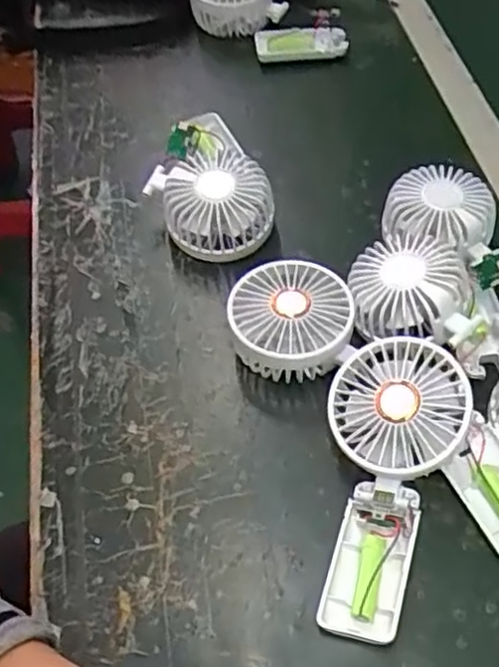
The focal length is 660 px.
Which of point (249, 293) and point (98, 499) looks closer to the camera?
point (98, 499)

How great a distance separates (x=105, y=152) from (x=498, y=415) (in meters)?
0.445

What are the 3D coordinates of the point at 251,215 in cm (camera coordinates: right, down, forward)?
(0.3, -9.4, 54.8)

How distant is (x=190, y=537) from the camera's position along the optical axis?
0.407 m

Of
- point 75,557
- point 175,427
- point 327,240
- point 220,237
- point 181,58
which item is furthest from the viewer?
point 181,58

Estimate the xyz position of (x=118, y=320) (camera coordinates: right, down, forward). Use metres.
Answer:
(-0.099, -0.009, 0.524)

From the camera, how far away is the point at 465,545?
0.392m

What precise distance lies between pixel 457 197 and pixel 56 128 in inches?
15.92

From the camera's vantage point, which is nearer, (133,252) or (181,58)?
(133,252)

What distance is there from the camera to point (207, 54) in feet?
2.529

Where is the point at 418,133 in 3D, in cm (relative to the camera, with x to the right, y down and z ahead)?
(18.2, -21.2, 71.7)

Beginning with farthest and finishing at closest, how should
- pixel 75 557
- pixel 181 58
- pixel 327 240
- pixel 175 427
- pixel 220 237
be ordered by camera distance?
1. pixel 181 58
2. pixel 327 240
3. pixel 220 237
4. pixel 175 427
5. pixel 75 557

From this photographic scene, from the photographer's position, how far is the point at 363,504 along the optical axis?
15.61 inches

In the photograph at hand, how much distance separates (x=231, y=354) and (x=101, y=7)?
1.818ft

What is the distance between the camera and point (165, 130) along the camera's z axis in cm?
67.2

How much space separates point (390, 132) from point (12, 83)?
0.823 m

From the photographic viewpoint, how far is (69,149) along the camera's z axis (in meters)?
0.673

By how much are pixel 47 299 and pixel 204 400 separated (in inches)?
6.46

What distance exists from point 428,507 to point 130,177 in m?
0.403

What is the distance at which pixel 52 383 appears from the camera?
1.598 ft

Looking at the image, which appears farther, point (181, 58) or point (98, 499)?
point (181, 58)

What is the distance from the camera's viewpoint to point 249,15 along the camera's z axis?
2.588ft

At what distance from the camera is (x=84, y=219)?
60.2 cm
